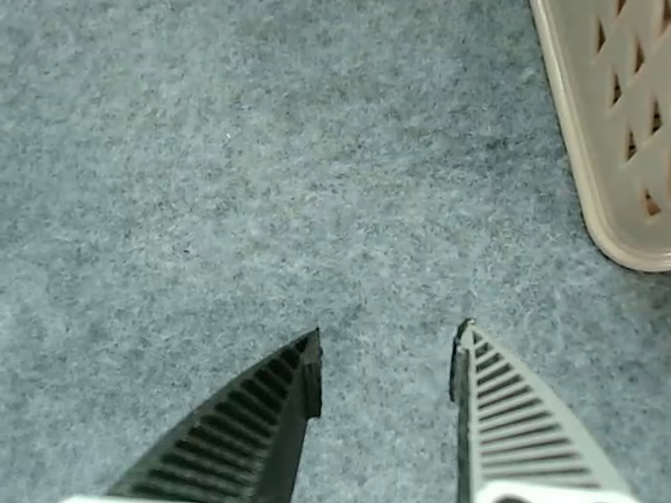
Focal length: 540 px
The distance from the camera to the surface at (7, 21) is 21.9 cm.
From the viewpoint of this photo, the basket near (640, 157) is 13.9 cm away.
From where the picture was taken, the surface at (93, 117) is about 20.4 cm away.
